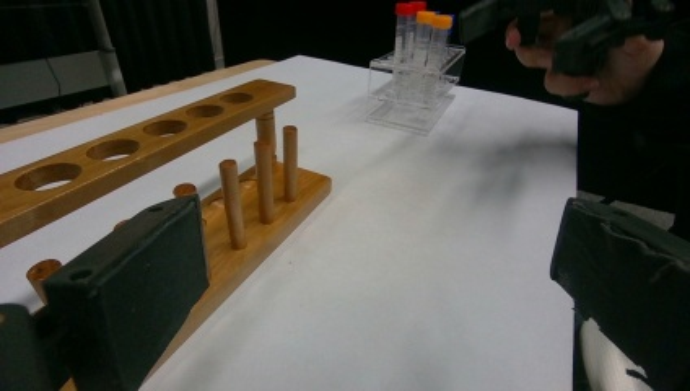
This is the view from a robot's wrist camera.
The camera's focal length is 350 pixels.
proximity winner pixel column 423, row 315 vs pixel column 170, row 256 = pixel column 170, row 256
proximity winner pixel column 166, row 237 vs pixel column 402, row 251 = pixel column 166, row 237
proximity winner pixel column 476, row 349 vs pixel column 46, row 150 = pixel column 476, row 349
pixel column 539, row 333 observed depth = 196 mm
